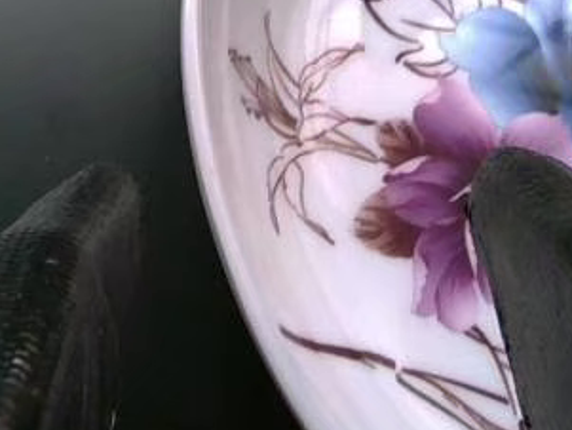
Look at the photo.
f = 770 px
**Question:** How far is the spot at (x=52, y=86) from me, looking through this camera?
**Answer:** Approximately 13.9 centimetres

**Question:** What's the length of the vector from the spot at (x=464, y=421) to the spot at (x=278, y=63)?
**Answer:** Approximately 7.0 centimetres

**Question:** Distance from camera to the spot at (x=354, y=52) minus distance to the spot at (x=225, y=8): what is it?
**Answer:** Approximately 2.6 centimetres

**Question:** What's the range from the camera to the spot at (x=464, y=421)?
**Answer:** Approximately 13.3 centimetres

**Question:** The spot at (x=354, y=52) from the spot at (x=52, y=86), distance?
**Answer:** Approximately 5.9 centimetres

**Question:** At what distance from the camera does the spot at (x=360, y=50) appear?
**Answer:** Approximately 15.1 centimetres

**Question:** is the spot at (x=390, y=278) closer than 8.2 centimetres to the camera
**Answer:** No

